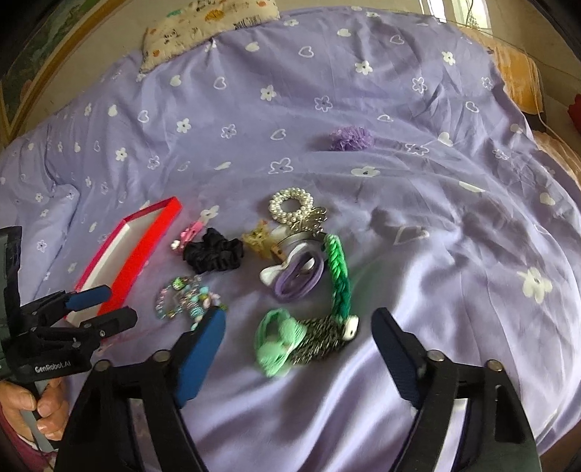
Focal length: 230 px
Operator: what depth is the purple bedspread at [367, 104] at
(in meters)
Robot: ~0.457 m
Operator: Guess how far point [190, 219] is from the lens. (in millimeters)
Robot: ~360 mm
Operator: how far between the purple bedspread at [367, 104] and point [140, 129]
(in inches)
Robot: ~24.4 in
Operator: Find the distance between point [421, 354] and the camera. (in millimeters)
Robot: ~67 mm
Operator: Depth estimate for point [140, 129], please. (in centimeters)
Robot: ~51.2 cm
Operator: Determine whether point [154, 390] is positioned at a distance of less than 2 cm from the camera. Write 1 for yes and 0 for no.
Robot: 0
